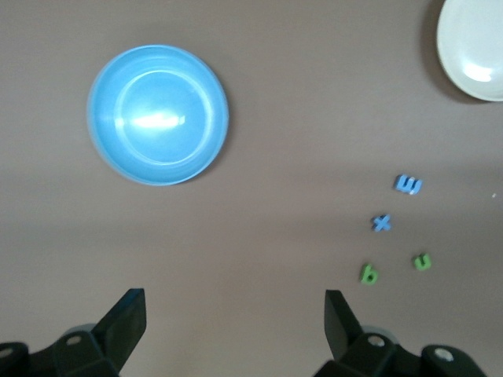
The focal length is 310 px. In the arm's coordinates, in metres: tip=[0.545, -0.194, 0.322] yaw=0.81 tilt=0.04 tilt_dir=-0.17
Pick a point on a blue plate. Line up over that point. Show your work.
Blue plate: at (158, 110)
Going straight down, the gripper lands at: (242, 205)
Gap right in the image ~ -0.124 m
Gap up in the image ~ 0.150 m
Image right, in the arm's axes = (cos(yaw), sin(yaw)) = (cos(0.81), sin(0.81)) = (0.689, 0.724)
Image up, in the arm's axes = (-sin(yaw), cos(yaw)) = (-0.724, 0.689)
Move = gap right * image right + gap up * image up = -0.124 * (0.689, 0.724) + 0.150 * (-0.724, 0.689) = (-0.194, 0.014) m
Target = tip + move = (0.545, -0.194) + (-0.194, 0.014) = (0.351, -0.180) m
Distance to move = sqrt((-0.194)**2 + 0.014**2) = 0.195 m
Already lined up (within 0.02 m)? 0.195 >= 0.02, so no
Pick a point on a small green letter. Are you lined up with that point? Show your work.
Small green letter: at (369, 276)
Going straight down, the gripper lands at: (242, 205)
Gap right in the image ~ 0.213 m
Gap up in the image ~ -0.129 m
Image right, in the arm's axes = (cos(yaw), sin(yaw)) = (cos(0.81), sin(0.81)) = (0.689, 0.724)
Image up, in the arm's axes = (-sin(yaw), cos(yaw)) = (-0.724, 0.689)
Move = gap right * image right + gap up * image up = 0.213 * (0.689, 0.724) + (-0.129) * (-0.724, 0.689) = (0.240, 0.065) m
Target = tip + move = (0.545, -0.194) + (0.240, 0.065) = (0.785, -0.129) m
Distance to move = sqrt(0.240**2 + 0.065**2) = 0.249 m
Lined up (within 0.02 m)? 0.249 >= 0.02, so no
